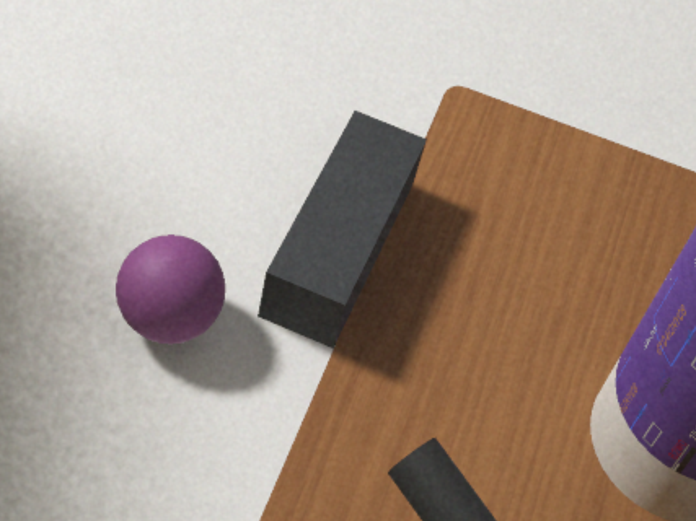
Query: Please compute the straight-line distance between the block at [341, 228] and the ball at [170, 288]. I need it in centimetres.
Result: 9.2
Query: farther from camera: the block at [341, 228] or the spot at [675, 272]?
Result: block at [341, 228]
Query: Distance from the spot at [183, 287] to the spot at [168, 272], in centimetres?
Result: 0.9
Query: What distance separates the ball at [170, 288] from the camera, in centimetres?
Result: 63.5
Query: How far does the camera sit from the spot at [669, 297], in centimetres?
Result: 58.9
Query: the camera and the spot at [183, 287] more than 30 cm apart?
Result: yes
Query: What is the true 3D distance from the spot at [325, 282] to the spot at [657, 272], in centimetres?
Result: 19.1
